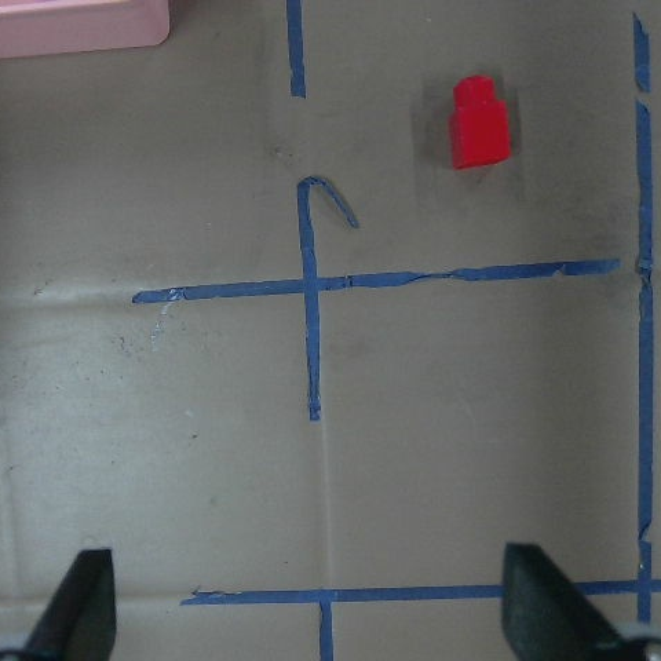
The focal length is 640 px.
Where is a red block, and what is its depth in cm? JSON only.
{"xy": [479, 120], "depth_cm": 42.4}
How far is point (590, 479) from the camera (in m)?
0.475
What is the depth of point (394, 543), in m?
0.491
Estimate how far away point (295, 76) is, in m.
0.459
